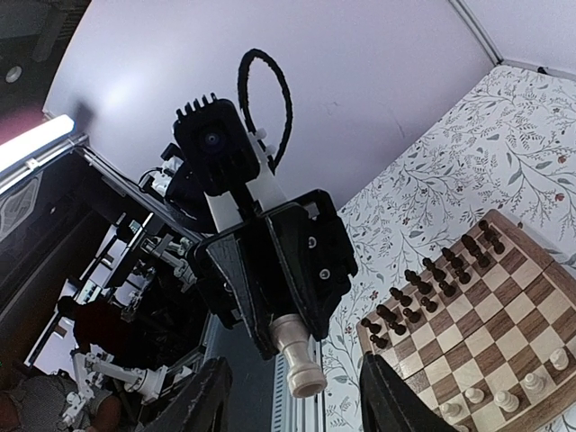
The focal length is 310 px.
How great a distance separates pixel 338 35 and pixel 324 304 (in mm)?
698

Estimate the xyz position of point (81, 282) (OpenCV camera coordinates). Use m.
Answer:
(-2.513, 0.828, 3.067)

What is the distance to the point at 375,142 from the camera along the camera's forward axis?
2.630 feet

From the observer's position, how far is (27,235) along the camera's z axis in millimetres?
2973

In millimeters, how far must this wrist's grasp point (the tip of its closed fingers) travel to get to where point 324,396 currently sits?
438

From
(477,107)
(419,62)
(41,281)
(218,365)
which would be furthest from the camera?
(41,281)

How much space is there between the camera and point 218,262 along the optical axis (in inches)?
6.26

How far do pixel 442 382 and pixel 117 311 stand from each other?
3.24 meters

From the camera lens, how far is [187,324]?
3.47m

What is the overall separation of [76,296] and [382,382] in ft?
12.44

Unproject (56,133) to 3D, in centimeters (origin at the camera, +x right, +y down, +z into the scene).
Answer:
(-62.4, -21.4, 63.9)

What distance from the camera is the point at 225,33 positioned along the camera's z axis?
65.3cm

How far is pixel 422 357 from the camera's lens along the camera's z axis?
1.105 ft

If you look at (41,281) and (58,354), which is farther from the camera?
(41,281)

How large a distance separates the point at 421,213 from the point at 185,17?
0.71 meters

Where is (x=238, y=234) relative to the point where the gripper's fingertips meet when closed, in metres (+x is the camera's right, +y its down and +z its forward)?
(-0.032, -0.040, 0.090)

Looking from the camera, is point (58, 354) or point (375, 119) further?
point (58, 354)

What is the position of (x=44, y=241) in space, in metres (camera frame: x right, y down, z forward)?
(-3.242, 0.371, 3.163)

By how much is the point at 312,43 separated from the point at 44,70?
2424mm

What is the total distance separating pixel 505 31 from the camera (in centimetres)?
51.0

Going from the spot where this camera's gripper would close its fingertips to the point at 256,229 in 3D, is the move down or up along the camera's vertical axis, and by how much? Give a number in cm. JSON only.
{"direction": "up", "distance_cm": 4.3}

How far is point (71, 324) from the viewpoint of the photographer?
2.79 metres

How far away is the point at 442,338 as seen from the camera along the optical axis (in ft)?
1.09

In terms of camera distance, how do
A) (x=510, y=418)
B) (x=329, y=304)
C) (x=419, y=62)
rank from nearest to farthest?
(x=329, y=304), (x=510, y=418), (x=419, y=62)

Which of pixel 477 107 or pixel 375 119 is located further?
pixel 375 119

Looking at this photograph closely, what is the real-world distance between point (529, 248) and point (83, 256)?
178.71 inches

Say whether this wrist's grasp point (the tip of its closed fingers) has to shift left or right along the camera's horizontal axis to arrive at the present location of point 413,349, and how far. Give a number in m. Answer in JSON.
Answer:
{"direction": "right", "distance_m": 0.162}
